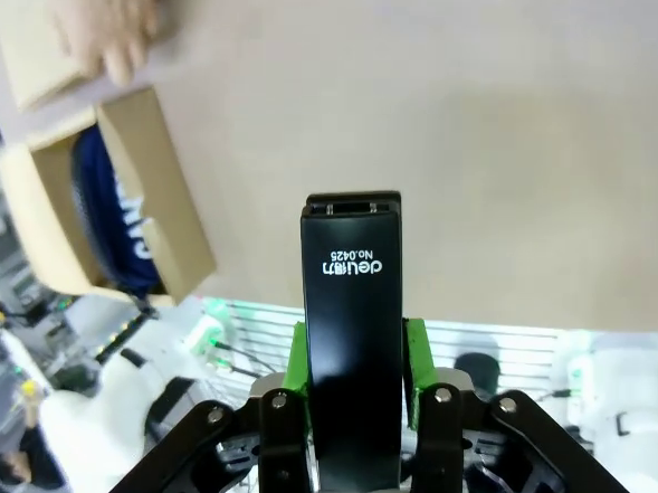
- Estimate, in the real 3D scene, the distance from pixel [207, 357] to the box located at [169, 217].
- Around 43.7 cm.
- What's the range from the camera to pixel [74, 181]?
- 39.2 cm.
- Please report the distance between the lens and the blue pouch located at [114, 212].
- About 42.8 cm from the camera.
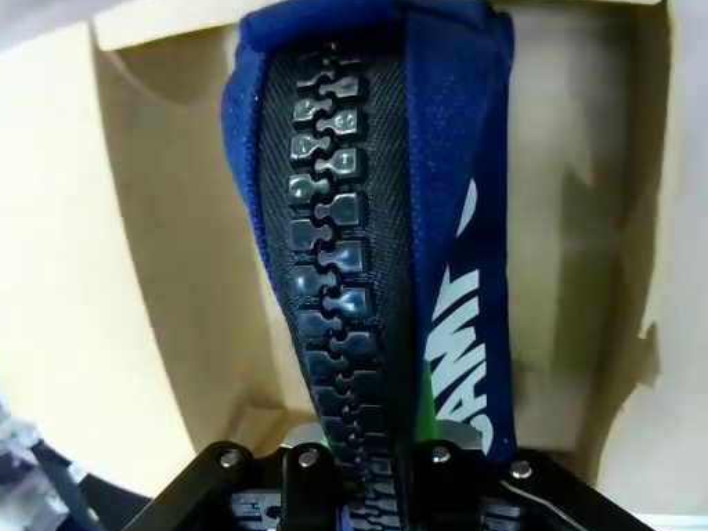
- Estimate, in the real 3D scene, the distance from the pouch located at [365, 208] to pixel [387, 295].
- Around 1.5 cm.
- What's the range from the camera to the pouch located at [365, 208]?
- 8.3 cm.
- Please report the distance between the lens and pixel [304, 231].
- About 8.6 cm from the camera.
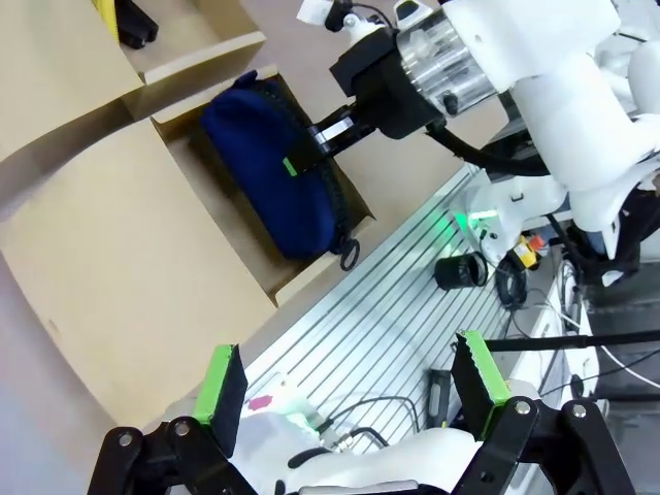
- Estimate, in the real 3D scene, the distance from the pouch located at [272, 171] to the box located at [123, 236].
- Around 17.3 cm.
- What's the range from the camera to pixel [289, 390]?
- 61.3 cm.
- Please report the distance between the lens and the box located at [123, 236].
- About 31.1 cm from the camera.
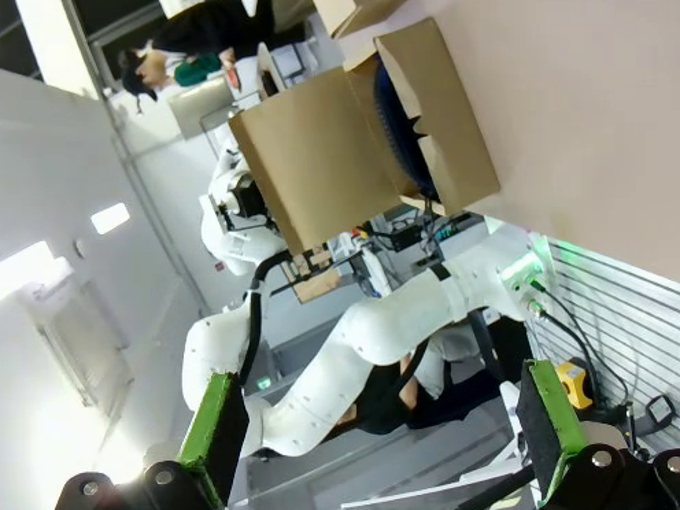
- Estimate, in the real 3D scene, the distance from pixel [152, 401] to pixel [577, 254].
- Around 337.4 cm.
- What's the range from the camera to the box located at [440, 119]?
- 59.1 cm.
- Please report the distance between the lens and pixel [368, 115].
- About 76.7 cm from the camera.
